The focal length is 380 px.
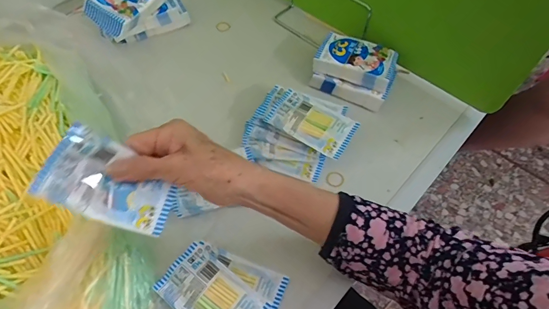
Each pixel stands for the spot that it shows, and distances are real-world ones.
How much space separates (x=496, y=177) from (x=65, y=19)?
1096 millimetres

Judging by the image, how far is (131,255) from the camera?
15.24 inches

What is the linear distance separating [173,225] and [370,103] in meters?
0.30

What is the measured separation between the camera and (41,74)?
0.48 meters

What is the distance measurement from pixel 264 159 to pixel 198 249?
13.5cm

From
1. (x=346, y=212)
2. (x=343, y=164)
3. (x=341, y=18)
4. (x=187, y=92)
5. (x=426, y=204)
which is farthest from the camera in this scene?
(x=426, y=204)

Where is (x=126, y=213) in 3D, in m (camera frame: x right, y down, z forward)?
(-0.124, 0.050, 0.316)

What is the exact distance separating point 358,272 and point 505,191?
86.2 centimetres

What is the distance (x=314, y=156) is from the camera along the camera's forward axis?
0.47 meters

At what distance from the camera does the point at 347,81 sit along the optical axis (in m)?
0.52

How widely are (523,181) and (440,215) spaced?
0.911 feet

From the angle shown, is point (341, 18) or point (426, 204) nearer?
point (341, 18)

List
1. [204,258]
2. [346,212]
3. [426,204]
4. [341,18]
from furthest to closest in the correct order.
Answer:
1. [426,204]
2. [341,18]
3. [204,258]
4. [346,212]

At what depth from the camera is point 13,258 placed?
1.198ft

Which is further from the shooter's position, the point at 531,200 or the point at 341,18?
the point at 531,200

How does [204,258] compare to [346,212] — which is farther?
[204,258]

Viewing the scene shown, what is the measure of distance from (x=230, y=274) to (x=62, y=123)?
0.860ft

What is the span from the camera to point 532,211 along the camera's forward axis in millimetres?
1000

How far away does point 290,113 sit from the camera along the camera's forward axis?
1.561 ft

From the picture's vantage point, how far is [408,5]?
44.3 cm

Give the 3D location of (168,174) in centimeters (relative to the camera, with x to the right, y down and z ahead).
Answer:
(-9.0, 1.7, 31.8)

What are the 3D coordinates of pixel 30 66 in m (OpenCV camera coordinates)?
(-0.309, -0.112, 0.478)

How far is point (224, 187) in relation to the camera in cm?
32.4
